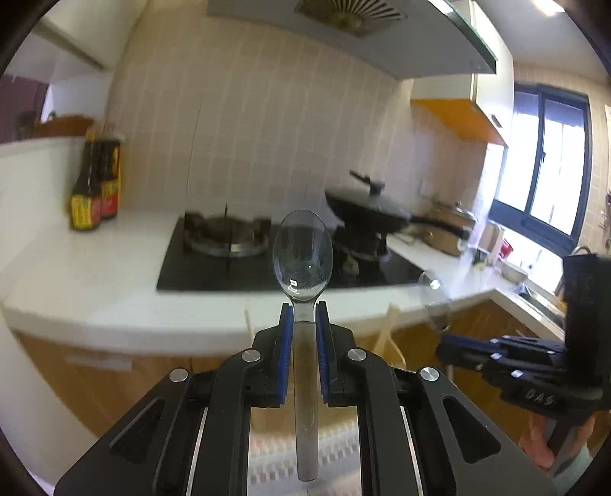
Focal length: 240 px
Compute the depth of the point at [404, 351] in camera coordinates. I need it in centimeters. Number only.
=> 60.9
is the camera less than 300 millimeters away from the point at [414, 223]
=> nope
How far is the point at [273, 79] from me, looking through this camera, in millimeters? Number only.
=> 668
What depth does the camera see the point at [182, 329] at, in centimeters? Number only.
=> 27.8
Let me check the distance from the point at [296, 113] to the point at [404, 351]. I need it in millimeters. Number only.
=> 888
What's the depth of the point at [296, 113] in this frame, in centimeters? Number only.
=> 76.0
